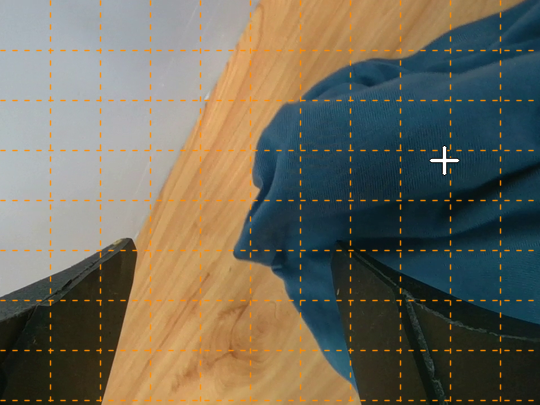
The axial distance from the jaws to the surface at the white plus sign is 1.3 centimeters.
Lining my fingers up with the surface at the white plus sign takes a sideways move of 7.4 centimeters to the right.
